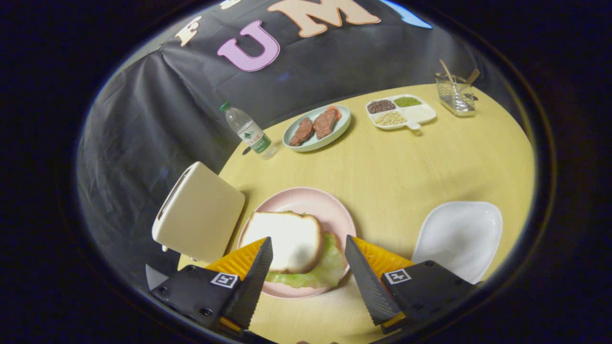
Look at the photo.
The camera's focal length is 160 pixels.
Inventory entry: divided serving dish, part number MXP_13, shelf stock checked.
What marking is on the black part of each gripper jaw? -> A black and white square marker
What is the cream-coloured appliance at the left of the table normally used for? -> It is a toaster, used for toasting slices of bread.
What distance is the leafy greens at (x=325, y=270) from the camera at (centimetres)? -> Approximately 16.4 centimetres.
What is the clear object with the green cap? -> It is a plastic bottle.
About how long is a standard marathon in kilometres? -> About 42 kilometres
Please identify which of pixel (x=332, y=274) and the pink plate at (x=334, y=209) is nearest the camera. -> pixel (x=332, y=274)
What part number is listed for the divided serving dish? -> The part number listed is MXP_13.
